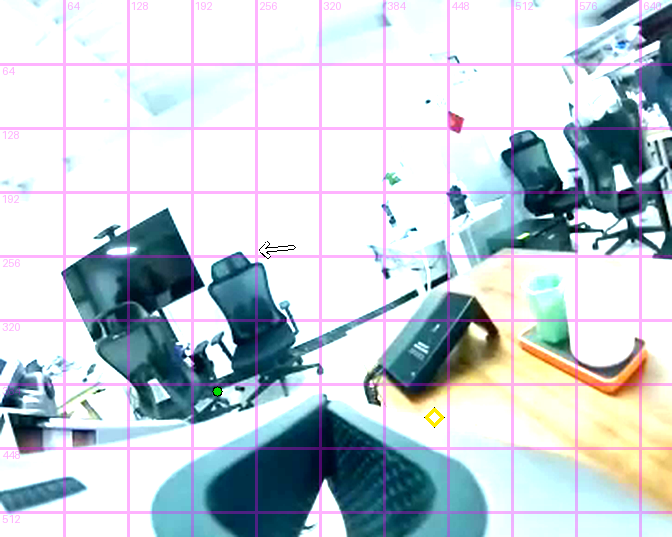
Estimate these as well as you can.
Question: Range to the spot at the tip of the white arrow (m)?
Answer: about 2.29 metres

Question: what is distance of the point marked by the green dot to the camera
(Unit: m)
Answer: about 1.96 metres

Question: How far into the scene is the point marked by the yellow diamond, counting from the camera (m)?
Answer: about 0.34 metres

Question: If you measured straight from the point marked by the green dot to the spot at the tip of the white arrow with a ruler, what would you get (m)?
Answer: about 1.19 metres

